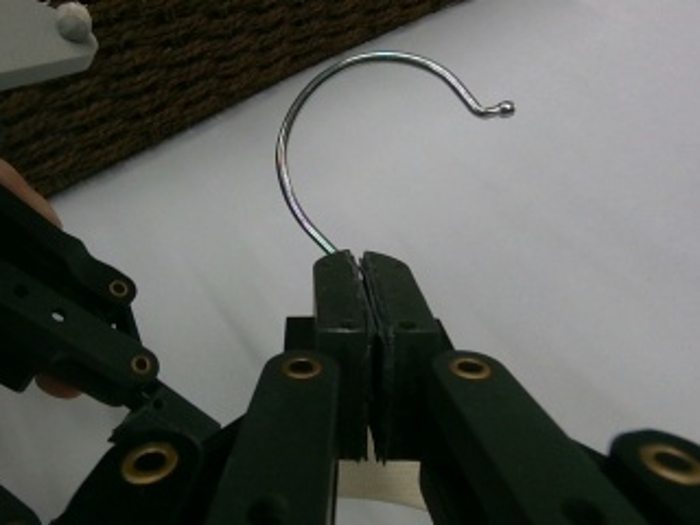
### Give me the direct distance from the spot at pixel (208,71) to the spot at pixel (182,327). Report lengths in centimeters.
13.4

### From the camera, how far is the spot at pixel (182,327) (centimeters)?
19.6

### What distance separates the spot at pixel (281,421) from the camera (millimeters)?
57

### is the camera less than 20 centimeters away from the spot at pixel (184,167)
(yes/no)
No.

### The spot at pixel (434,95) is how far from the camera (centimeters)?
27.4

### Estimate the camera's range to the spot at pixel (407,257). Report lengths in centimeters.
21.3

